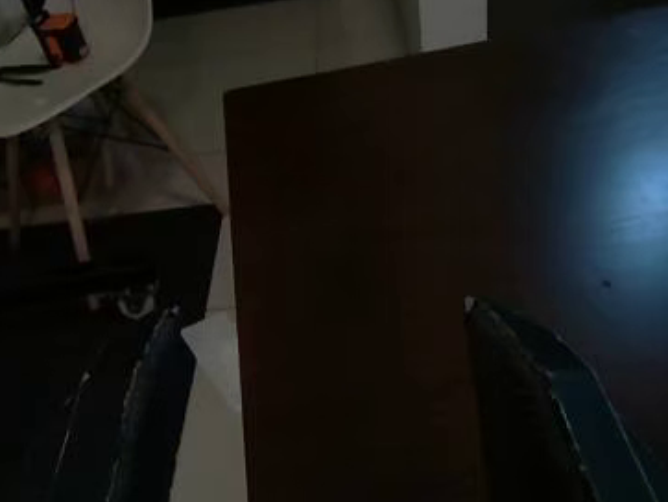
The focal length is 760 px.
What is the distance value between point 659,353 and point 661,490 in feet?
0.792

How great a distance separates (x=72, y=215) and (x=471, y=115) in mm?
972

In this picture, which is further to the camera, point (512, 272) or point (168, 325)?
point (512, 272)

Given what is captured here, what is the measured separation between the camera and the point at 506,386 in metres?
0.096

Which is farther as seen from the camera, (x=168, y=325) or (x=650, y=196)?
(x=650, y=196)

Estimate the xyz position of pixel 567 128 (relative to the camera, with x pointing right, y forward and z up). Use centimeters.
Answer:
(12.3, 41.2, 6.5)

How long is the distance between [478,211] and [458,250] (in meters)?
0.029

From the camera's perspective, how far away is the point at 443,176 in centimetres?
39.3

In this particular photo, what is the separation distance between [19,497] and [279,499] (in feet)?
0.696

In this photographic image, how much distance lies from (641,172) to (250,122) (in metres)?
0.215

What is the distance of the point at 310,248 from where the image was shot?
0.368 meters

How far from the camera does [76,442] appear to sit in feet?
0.246

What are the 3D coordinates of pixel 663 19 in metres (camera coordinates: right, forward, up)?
(0.201, 0.479, 0.142)

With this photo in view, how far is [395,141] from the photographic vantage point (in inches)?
16.48

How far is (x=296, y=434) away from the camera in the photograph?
29.0cm

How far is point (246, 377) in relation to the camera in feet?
1.035

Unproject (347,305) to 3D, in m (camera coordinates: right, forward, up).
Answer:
(0.006, 0.336, -0.024)

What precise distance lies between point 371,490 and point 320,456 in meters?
0.024

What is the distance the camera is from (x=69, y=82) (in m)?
1.208

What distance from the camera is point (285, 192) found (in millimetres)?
400
